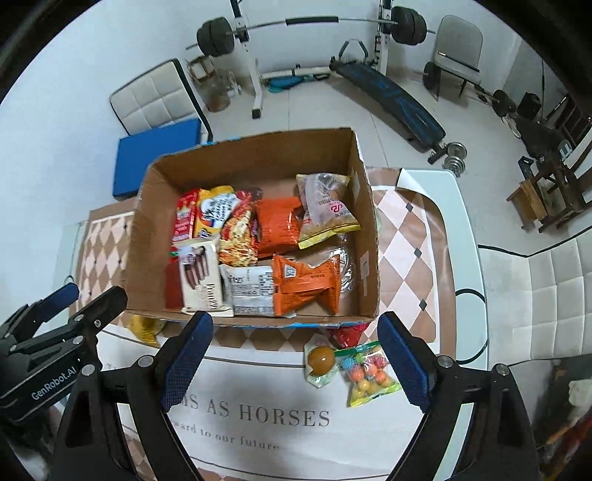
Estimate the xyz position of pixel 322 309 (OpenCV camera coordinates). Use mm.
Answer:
(37, 84, 313)

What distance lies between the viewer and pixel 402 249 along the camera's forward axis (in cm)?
33.0

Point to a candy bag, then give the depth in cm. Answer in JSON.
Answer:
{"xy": [367, 374], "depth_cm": 26.0}

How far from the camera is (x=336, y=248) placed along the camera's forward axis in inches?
13.25

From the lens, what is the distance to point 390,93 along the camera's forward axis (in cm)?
115.9

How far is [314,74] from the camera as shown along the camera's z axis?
148.7 cm

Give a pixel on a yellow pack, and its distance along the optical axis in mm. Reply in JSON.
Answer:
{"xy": [146, 327], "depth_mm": 314}

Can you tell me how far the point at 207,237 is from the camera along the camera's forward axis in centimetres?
32.7

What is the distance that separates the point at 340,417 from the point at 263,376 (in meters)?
0.132

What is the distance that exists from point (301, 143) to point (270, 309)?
0.239m

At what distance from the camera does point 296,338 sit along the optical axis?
0.312 metres

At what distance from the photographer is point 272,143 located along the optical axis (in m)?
0.303

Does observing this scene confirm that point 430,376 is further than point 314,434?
No

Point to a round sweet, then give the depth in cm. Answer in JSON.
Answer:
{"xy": [319, 361], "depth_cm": 27.6}

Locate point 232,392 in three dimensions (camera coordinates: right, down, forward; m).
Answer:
(-0.099, 0.222, 0.296)

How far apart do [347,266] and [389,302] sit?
0.269 feet

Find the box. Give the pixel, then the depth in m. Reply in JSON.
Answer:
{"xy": [370, 236], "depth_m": 0.250}

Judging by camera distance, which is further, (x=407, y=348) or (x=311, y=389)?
(x=311, y=389)

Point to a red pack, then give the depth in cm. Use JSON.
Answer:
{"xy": [346, 335], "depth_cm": 28.8}

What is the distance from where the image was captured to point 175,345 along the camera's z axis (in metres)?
0.079

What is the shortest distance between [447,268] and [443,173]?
7.54 inches
